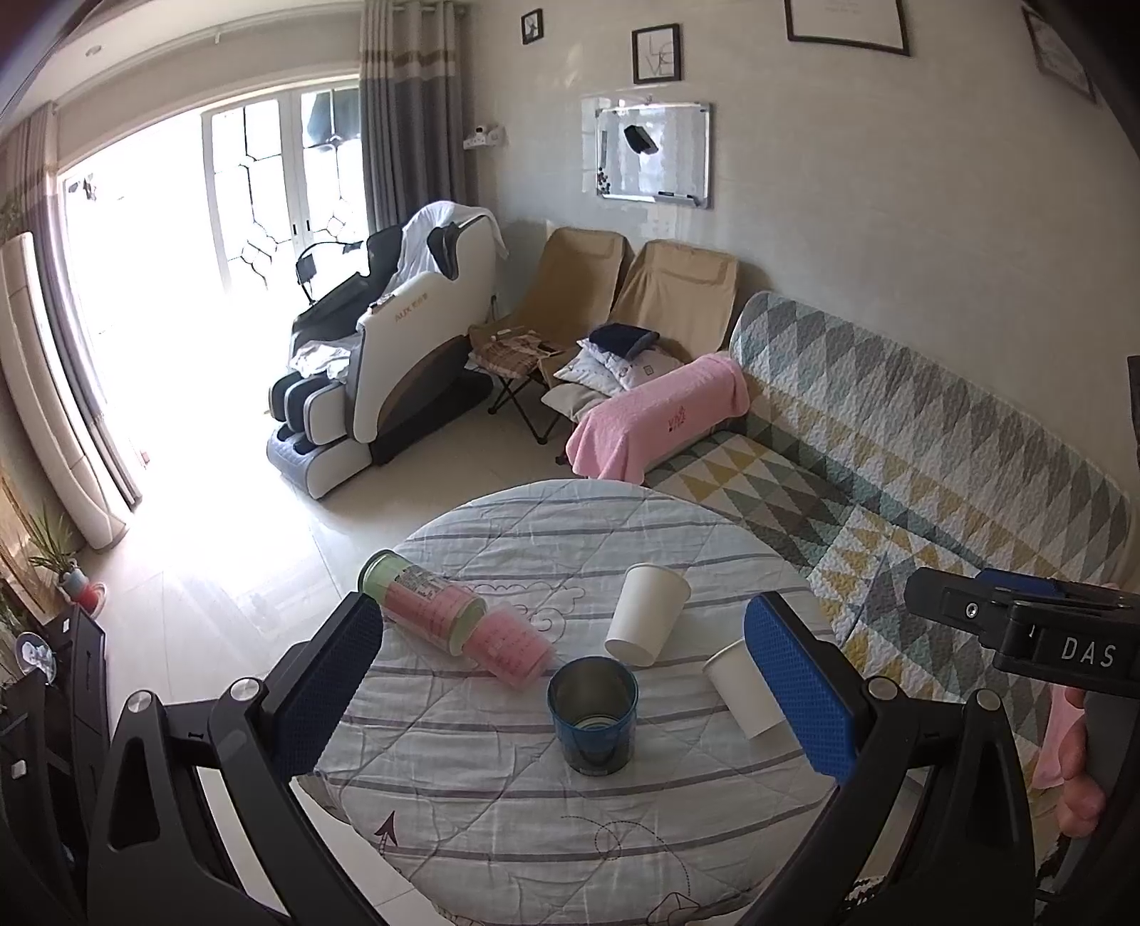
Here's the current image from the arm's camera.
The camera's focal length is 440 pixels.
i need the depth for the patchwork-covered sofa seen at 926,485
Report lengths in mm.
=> I'd estimate 922 millimeters.
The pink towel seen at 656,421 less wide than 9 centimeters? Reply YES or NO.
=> NO
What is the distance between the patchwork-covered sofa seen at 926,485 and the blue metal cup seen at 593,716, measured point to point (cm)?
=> My estimate is 117.0 centimeters.
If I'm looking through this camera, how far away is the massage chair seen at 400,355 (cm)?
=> 169.3 centimeters or so.
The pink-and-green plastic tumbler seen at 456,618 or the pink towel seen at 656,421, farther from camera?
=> The more distant is the pink towel.
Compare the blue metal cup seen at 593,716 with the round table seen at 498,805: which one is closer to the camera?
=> The round table is the nearer one.
